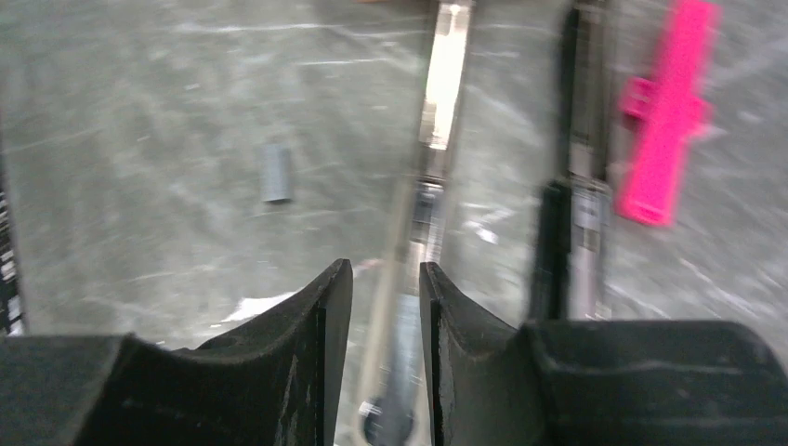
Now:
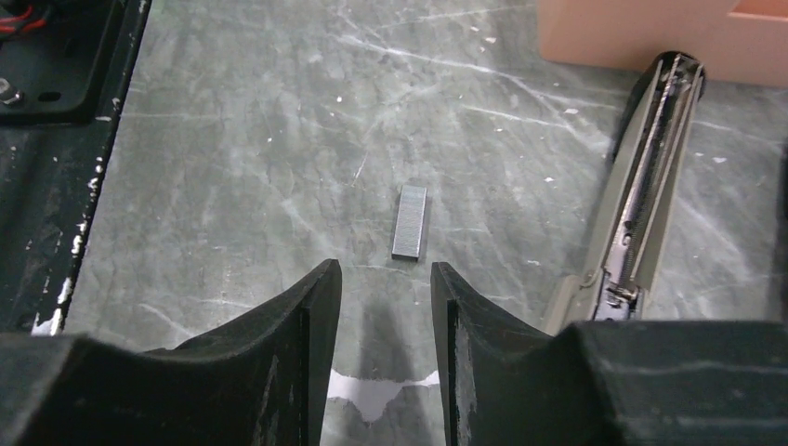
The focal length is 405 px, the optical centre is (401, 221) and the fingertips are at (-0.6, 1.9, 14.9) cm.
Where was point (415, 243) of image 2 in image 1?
[283, 188]
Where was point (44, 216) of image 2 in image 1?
out of view
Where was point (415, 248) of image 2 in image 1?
[284, 192]
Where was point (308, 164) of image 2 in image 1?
[182, 150]
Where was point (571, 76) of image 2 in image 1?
[382, 12]
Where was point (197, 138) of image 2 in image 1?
[78, 155]
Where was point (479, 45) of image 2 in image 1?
[296, 3]
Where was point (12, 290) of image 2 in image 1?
out of view
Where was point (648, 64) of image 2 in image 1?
out of view
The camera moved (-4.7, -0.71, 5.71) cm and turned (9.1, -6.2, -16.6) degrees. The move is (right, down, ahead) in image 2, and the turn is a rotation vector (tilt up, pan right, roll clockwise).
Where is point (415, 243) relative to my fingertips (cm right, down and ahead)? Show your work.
Match in image 1: (283, 188)
Lens distortion: small
With the camera's turn undone = (283, 188) rotated by (-9.1, 6.2, 16.6) degrees = (334, 226)
Parallax in x = 334 - 415 = -81 px
Pixels from centre = 334 - 401 = -67 px
Depth = (focal length * move right - pixels from centre * move ahead) / parallax = (405 * (-4.7) - (-67) * 5.71) / (-81) = (-1903.5 - (-382.57)) / (-81) = -1520.93 / (-81) = 18.8 cm
Right of the camera = (x - centre x) * depth / focal length = (415 - 401) * 18.8 / 405 = 0.6 cm
Down from the camera = (y - centre y) * depth / focal length = (243 - 221) * 18.8 / 405 = 1.0 cm
From the fingertips = (right, down, depth) - fingertips = (0.6, 1.0, 18.8) - (-0.6, 1.9, 14.9) = (1.2, -0.9, 3.9) cm
Would the fingertips close on that exact spot? no
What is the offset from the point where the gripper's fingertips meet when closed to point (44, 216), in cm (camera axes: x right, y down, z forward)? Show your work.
Match in image 1: out of view, so can't triangulate
Depth by eye: about 18.9 cm
Right of the camera: about -16.9 cm
Down from the camera: about -0.2 cm
From the fingertips = (right, down, depth) - fingertips = (-16.9, -0.2, 18.9) - (-0.6, 1.9, 14.9) = (-16.3, -2.1, 4.0) cm
Would the fingertips close on that exact spot? no
